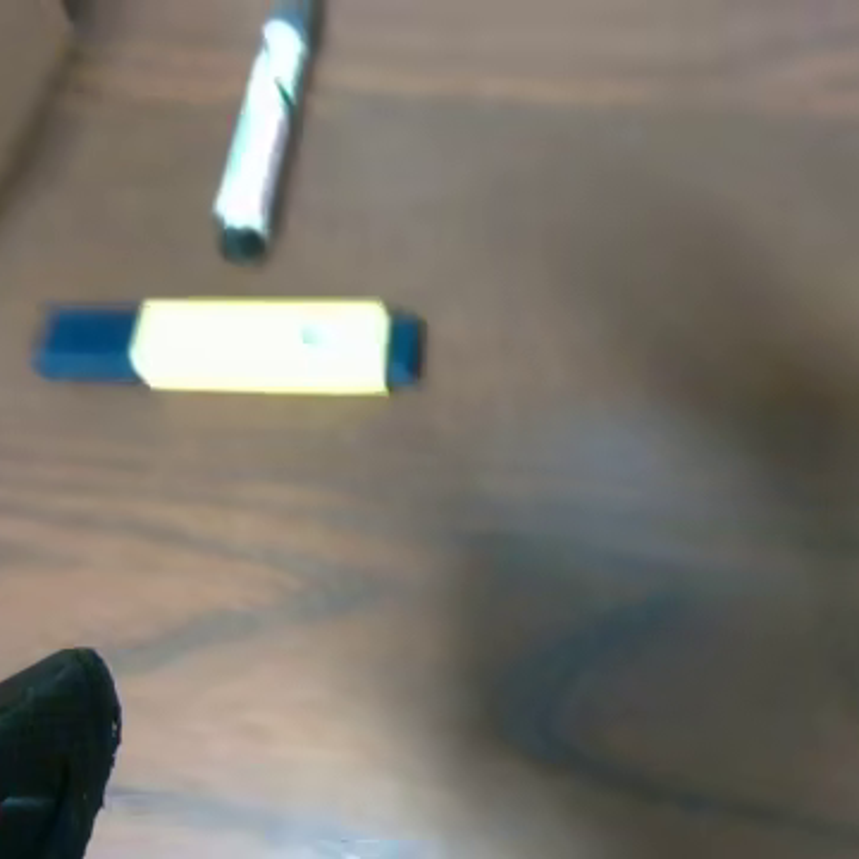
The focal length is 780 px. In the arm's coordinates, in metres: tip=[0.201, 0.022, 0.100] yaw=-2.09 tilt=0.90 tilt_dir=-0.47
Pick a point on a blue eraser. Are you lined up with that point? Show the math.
Blue eraser: pixel (89, 332)
Spot straight below the gripper: (516, 765)
Error right in the picture ≈ -0.129 m
Error up in the picture ≈ 0.121 m
Picture right, in the arm's axes = (cos(yaw), sin(yaw)) = (cos(-2.09), sin(-2.09)) = (-0.496, -0.868)
Picture up, in the arm's axes = (-sin(yaw), cos(yaw)) = (0.868, -0.496)
Move = error right · picture right + error up · picture up = -0.129 · (-0.496, -0.868) + 0.121 · (0.868, -0.496) = (0.169, 0.052) m
Goal = tip + move = (0.201, 0.022) + (0.169, 0.052) = (0.370, 0.074) m
Length of the move = √(0.169² + 0.052²) = 0.177 m
Lined up (within 0.02 m)? 0.177 ≥ 0.02, so no
